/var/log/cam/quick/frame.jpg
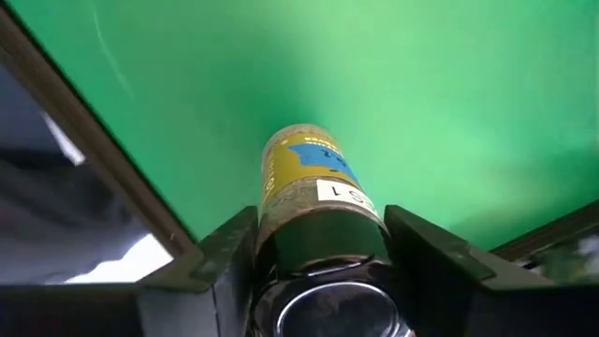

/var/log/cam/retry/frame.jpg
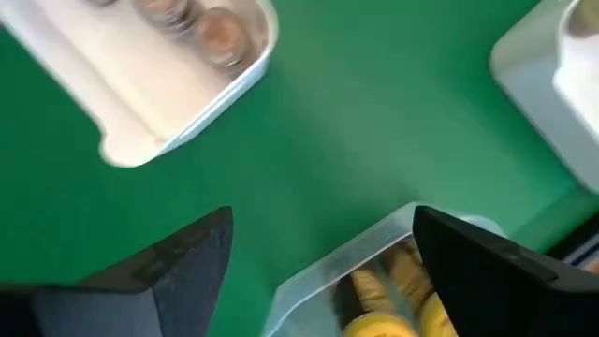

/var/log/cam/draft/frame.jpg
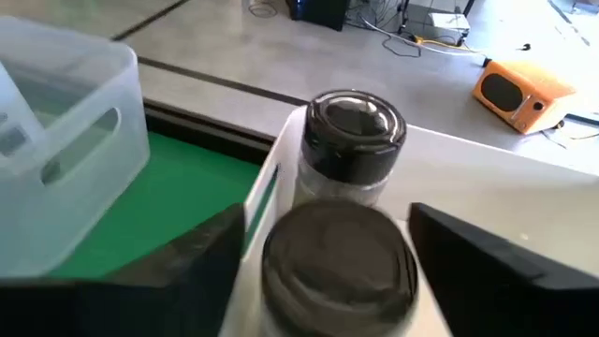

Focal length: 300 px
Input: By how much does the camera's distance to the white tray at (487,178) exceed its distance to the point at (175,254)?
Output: 0.120 m
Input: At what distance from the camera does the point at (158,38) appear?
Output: 2.054 m
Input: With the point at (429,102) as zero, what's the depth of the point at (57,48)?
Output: -1.677 m
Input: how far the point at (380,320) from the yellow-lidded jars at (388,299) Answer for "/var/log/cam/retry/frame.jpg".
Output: 0.022 m
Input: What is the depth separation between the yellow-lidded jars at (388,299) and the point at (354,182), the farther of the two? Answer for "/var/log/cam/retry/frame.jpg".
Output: 0.082 m
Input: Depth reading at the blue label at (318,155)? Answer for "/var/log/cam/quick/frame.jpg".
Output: 0.122 m
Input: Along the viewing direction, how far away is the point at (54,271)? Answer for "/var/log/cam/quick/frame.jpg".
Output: 0.433 m
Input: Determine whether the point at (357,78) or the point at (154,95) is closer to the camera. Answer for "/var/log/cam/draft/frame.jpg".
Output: the point at (154,95)
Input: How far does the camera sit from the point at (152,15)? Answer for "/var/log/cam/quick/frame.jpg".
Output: 0.156 m
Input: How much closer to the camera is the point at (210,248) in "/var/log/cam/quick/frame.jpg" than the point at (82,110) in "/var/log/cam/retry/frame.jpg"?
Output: 0.197 m
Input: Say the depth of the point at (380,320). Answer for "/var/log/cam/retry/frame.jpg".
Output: 0.177 m
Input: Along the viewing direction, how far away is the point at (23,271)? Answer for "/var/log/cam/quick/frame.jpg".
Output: 0.405 m
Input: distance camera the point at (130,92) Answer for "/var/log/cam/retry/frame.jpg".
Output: 0.264 m
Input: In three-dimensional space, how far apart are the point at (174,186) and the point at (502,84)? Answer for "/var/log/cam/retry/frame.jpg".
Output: 0.306 m
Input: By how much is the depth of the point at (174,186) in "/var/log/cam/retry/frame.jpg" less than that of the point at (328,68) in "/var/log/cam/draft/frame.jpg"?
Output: 1.745 m
